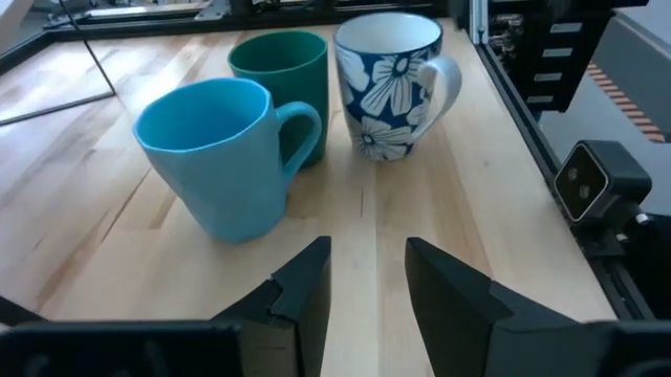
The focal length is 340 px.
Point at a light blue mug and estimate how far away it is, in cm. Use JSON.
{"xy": [206, 130], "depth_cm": 26.2}
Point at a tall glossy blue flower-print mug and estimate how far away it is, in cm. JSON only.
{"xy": [392, 61], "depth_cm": 24.4}
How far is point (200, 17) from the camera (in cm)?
58.7
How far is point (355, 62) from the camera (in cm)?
25.3
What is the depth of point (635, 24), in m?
2.588
